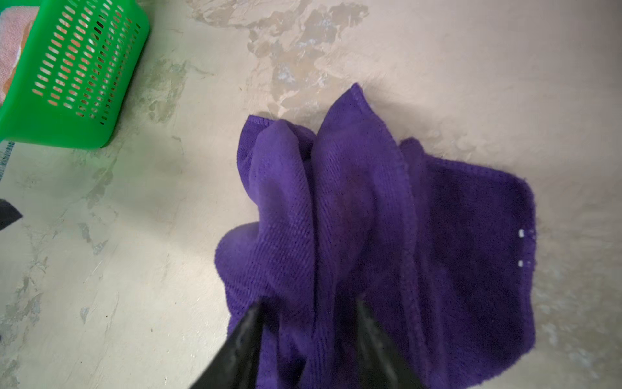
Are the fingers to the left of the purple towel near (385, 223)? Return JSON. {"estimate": true}
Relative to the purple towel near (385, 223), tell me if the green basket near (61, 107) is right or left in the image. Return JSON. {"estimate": "left"}
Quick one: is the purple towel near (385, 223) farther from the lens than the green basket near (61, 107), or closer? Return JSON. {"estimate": "closer"}
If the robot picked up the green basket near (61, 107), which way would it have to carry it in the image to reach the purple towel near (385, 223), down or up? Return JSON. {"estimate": "down"}
